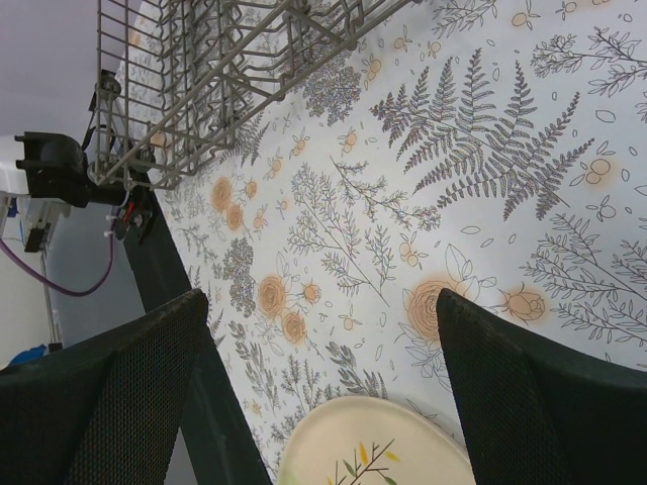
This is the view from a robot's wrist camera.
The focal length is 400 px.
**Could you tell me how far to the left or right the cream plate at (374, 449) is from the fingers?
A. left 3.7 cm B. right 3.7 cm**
B.

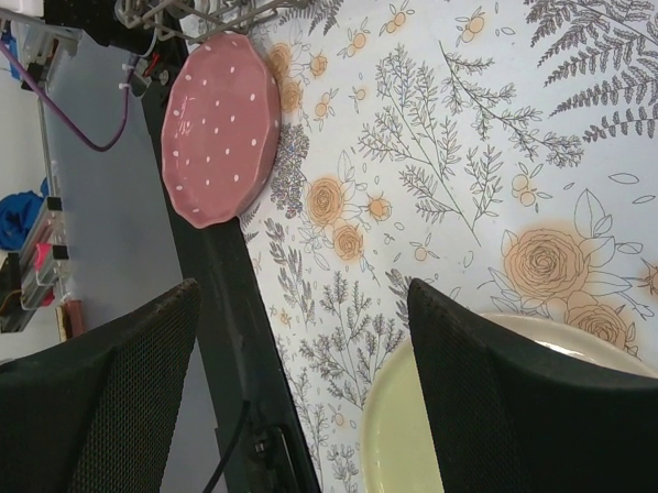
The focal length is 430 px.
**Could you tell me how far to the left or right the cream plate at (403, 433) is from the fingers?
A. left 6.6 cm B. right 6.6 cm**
B.

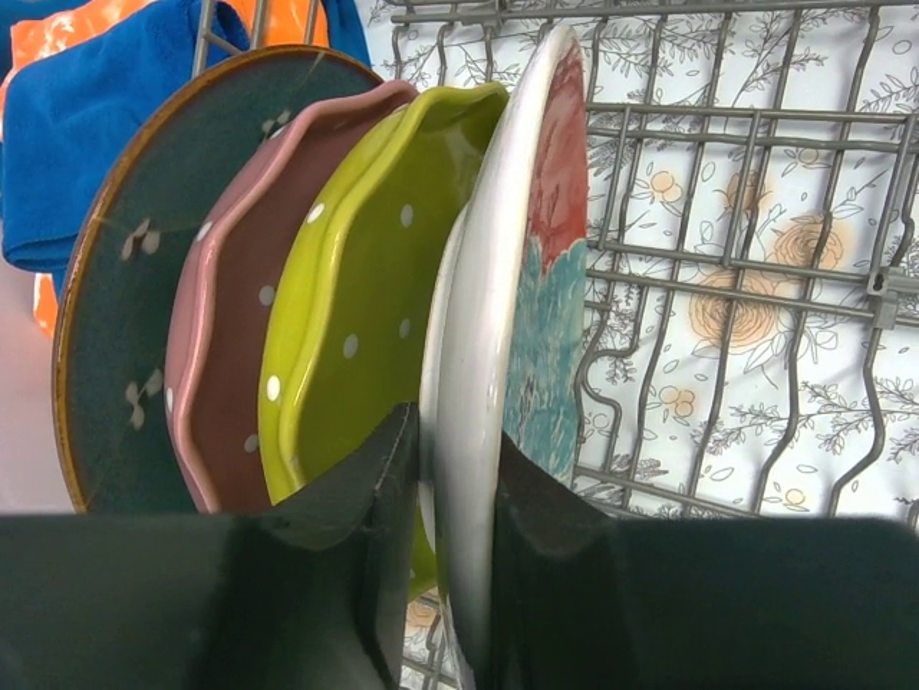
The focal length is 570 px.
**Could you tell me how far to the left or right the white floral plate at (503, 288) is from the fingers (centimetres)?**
right 1.1 cm

